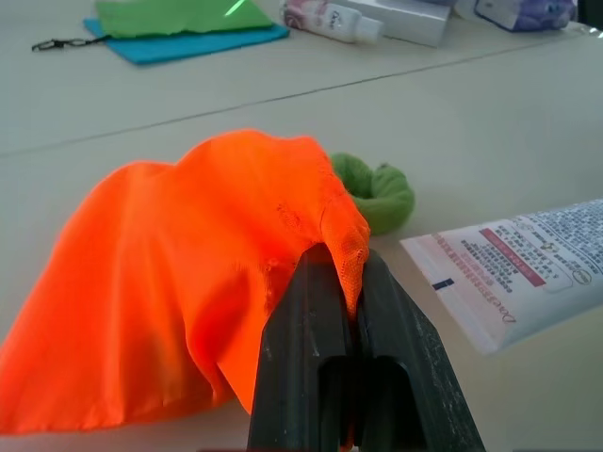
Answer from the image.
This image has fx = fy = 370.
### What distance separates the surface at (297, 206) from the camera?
9.6 centimeters

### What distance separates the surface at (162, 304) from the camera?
12.0 centimeters

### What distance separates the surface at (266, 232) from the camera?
10.5 centimeters

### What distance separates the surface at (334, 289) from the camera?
7.1 centimeters

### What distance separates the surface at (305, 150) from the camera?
11.0 centimeters

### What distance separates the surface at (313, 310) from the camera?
6.7 centimeters

